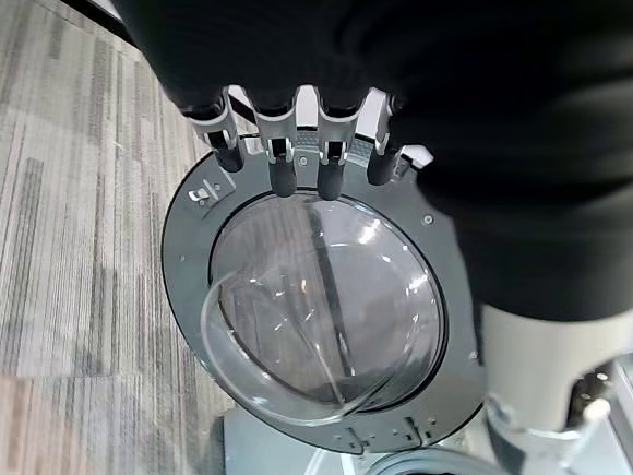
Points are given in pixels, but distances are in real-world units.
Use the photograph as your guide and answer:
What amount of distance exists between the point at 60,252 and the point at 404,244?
0.60 meters

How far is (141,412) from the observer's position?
583 millimetres

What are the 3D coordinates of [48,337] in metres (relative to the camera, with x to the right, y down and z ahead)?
(-0.427, 0.161, 0.532)

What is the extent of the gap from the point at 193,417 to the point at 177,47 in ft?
2.38

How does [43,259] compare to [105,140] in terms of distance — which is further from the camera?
[105,140]

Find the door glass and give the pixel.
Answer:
(317, 311)

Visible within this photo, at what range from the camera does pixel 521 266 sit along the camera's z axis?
6.5 centimetres

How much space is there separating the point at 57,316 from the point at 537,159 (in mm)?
698

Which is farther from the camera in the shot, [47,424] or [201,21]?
[47,424]

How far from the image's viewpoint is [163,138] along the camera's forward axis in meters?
0.93

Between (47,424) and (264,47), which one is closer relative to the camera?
(264,47)

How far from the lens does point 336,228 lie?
367mm

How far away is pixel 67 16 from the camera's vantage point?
2.879 ft

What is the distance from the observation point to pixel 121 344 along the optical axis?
0.61m

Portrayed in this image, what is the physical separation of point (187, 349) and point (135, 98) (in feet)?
2.21

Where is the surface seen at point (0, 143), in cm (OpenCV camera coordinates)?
(-56.3, -16.6, 61.6)

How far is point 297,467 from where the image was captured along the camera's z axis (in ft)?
1.70

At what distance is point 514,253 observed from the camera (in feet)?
0.21
